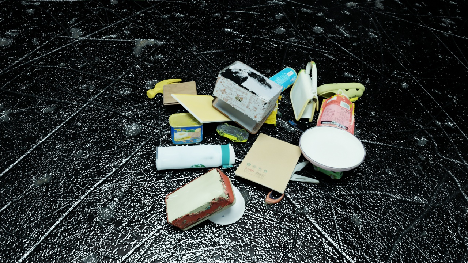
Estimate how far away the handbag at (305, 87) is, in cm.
113.8
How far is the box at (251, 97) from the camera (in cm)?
104.8
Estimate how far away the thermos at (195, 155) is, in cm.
97.1
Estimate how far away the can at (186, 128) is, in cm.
103.2
